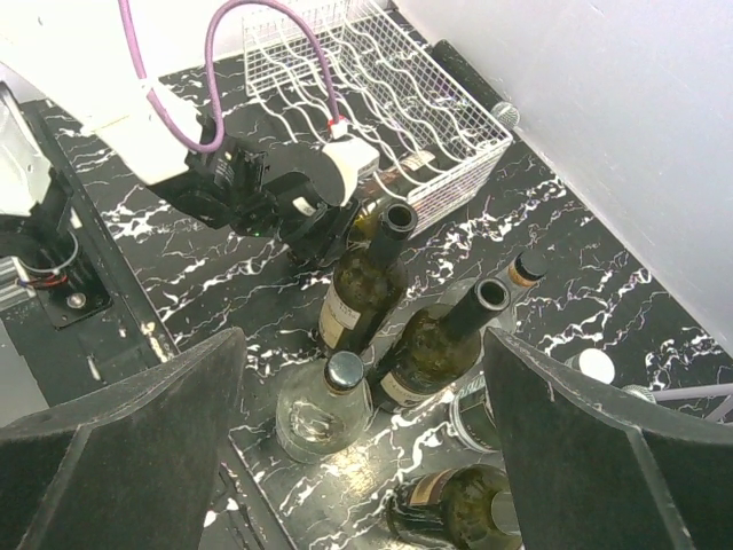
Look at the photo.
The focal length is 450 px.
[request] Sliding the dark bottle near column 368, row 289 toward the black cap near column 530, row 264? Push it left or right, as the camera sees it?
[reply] right
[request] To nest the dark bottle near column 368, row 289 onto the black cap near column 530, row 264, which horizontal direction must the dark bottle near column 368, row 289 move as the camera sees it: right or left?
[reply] right
